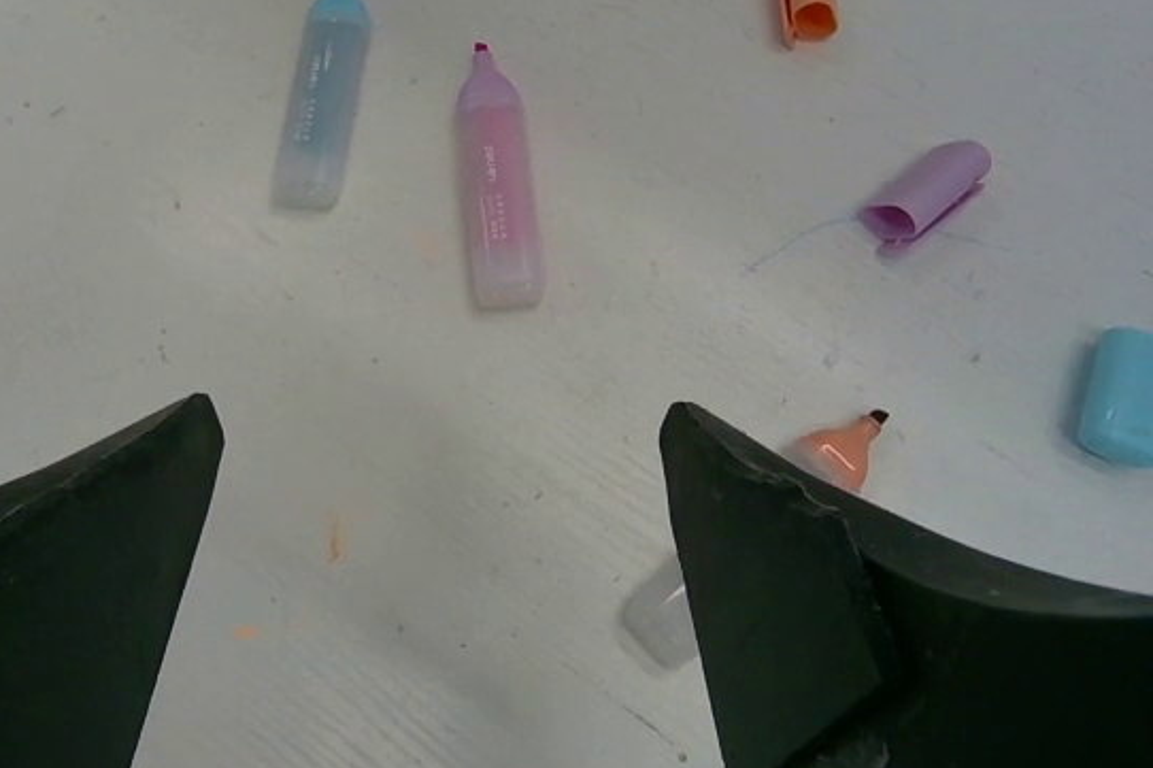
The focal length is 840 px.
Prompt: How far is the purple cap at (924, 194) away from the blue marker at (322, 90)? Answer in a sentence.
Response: The estimated distance from the blue marker at (322, 90) to the purple cap at (924, 194) is 210 mm.

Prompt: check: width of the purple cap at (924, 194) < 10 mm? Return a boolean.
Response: False

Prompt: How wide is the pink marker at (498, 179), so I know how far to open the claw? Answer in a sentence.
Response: The breadth of the pink marker at (498, 179) is about 26 mm.

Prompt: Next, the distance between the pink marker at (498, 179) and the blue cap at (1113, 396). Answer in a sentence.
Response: The direct distance between the pink marker at (498, 179) and the blue cap at (1113, 396) works out to 204 mm.

